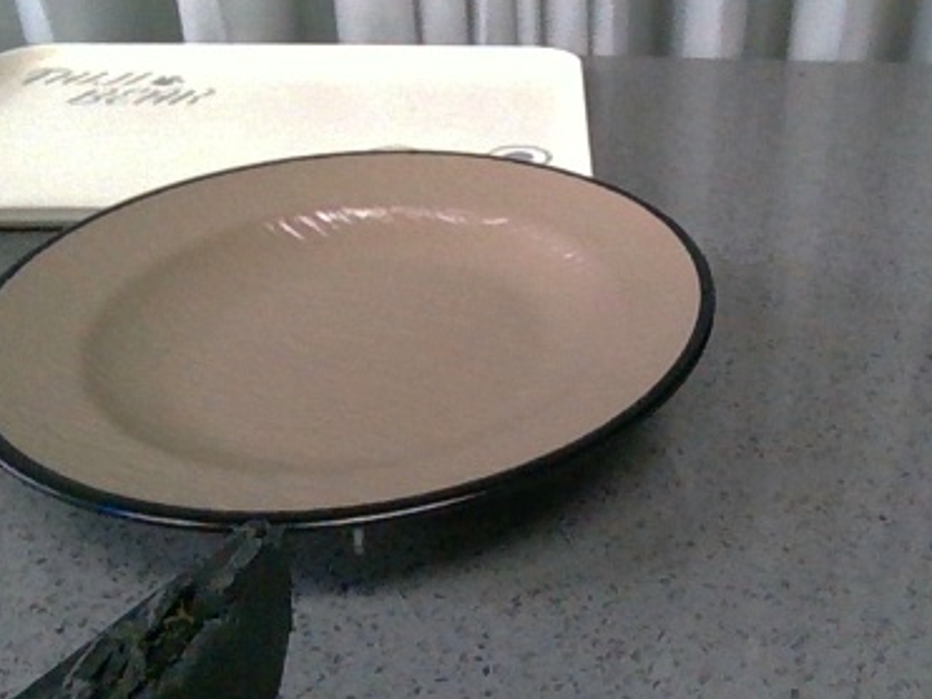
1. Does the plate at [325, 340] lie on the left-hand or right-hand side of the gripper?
I'm going with left.
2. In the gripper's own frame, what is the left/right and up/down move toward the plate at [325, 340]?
Move 101 mm left and 104 mm down.
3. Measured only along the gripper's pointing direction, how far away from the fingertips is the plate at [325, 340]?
217 mm from the fingertips.
